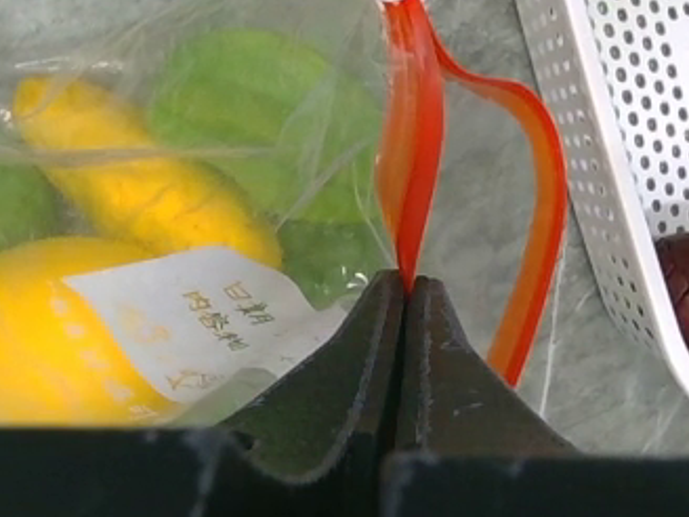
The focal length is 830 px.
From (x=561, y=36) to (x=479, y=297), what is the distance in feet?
0.429

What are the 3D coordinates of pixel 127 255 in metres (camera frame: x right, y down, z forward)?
(-0.066, -0.001, 0.264)

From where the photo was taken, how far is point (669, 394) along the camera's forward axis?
16.97 inches

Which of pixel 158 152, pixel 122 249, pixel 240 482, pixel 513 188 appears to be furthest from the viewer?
pixel 513 188

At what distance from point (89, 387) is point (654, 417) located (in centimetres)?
30.6

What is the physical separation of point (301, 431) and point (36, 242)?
0.690ft

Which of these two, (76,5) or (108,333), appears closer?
(108,333)

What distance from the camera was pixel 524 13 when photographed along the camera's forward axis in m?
0.378

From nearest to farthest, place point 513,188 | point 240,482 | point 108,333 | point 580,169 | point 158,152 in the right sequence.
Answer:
point 240,482
point 108,333
point 158,152
point 580,169
point 513,188

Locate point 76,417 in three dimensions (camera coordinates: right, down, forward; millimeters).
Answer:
(-73, 43, 240)

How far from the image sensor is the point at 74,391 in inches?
9.42

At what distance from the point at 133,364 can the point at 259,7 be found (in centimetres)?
18.3

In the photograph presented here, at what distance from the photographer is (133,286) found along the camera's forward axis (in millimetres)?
251

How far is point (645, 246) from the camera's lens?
1.057 feet

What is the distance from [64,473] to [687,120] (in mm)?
441

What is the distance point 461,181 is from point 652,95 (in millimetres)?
118

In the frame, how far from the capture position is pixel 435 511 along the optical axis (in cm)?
3.3

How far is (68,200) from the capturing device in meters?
0.287

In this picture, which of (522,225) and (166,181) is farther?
(522,225)

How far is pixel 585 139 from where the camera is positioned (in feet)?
1.163

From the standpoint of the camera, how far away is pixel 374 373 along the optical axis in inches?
3.90

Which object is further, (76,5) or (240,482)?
(76,5)

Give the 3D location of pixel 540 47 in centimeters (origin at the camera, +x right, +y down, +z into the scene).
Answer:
(9.1, -9.8, 36.9)
